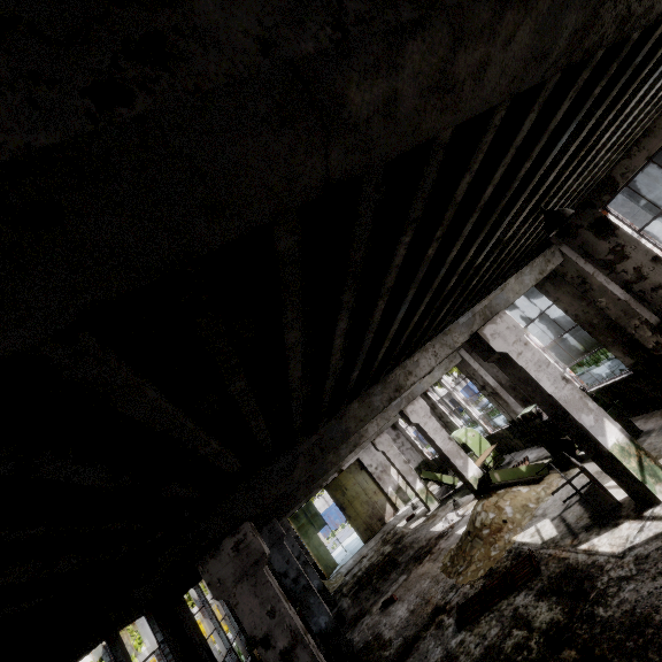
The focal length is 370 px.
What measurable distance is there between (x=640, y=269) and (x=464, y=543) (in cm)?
797

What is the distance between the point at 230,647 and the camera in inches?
480

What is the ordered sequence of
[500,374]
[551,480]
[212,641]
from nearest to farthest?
[551,480] → [500,374] → [212,641]

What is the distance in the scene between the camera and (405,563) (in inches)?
514

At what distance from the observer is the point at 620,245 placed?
7.37 m

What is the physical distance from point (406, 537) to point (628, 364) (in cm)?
1158

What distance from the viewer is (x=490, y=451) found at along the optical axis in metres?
13.8

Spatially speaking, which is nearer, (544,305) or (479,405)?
(544,305)

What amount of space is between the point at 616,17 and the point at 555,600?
25.0 ft

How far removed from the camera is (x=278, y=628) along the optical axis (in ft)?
16.0

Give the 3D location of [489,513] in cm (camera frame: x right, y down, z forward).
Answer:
(418, 480, 969)

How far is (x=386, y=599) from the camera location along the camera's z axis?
10.9 metres

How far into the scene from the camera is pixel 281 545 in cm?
1048

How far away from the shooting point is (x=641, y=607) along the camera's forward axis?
4611 mm

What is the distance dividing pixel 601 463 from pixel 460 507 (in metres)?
8.46

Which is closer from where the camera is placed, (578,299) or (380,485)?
(578,299)

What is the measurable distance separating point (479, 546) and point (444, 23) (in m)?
11.0

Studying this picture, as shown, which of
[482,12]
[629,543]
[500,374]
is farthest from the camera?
[500,374]

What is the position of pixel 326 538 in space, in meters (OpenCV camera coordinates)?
(-0.34, 21.90, 39.09)

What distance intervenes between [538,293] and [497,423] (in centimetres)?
856

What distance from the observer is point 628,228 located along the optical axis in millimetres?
7171

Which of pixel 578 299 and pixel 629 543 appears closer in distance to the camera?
pixel 629 543

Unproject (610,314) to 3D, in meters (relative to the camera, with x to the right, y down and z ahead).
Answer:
(6.23, -0.37, 8.07)
